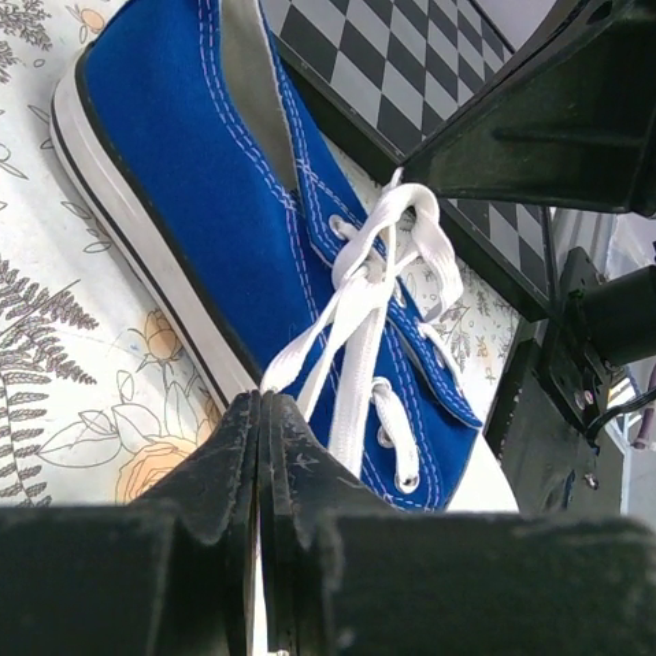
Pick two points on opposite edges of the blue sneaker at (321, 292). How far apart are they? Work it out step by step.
Actual size ≈ 19.6 cm
Opposite edges: (96, 41), (468, 457)
Apparent size = √((468 - 96)² + (457 - 41)²) = 558 px
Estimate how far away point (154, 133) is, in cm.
18.1
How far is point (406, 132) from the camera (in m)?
0.34
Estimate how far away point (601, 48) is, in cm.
19.1
